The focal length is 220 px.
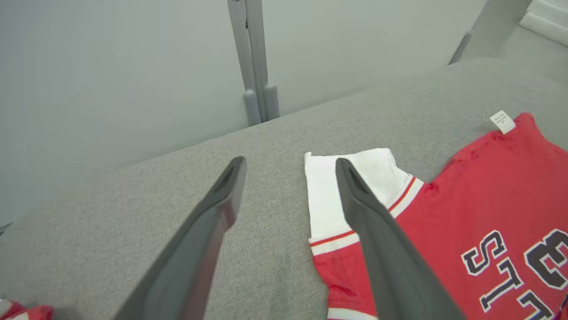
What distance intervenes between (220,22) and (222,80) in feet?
0.47

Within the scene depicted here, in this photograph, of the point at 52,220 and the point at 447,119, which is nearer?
the point at 52,220

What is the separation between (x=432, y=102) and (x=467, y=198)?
202 mm

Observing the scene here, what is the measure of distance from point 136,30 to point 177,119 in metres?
0.24

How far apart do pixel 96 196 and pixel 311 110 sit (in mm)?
359

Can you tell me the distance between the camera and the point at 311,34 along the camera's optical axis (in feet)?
1.97

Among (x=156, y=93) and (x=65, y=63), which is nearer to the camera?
(x=65, y=63)

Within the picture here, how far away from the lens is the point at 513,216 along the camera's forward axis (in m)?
0.25

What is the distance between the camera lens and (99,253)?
9.40 inches

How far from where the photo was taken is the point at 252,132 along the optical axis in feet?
1.21

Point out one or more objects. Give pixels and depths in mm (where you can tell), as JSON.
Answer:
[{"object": "grey post", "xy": [255, 62], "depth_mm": 589}, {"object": "white sleeve", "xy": [334, 192]}]

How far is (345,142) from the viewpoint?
1.082 ft

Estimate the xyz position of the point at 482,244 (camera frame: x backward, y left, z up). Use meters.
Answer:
(-0.227, -0.217, -0.100)

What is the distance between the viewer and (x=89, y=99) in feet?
1.54

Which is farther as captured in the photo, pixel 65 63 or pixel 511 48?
pixel 511 48

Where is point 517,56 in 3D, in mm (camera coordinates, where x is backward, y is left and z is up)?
(-1263, -1455, 603)

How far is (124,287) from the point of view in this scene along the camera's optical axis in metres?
0.22

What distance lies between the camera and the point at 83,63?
419mm
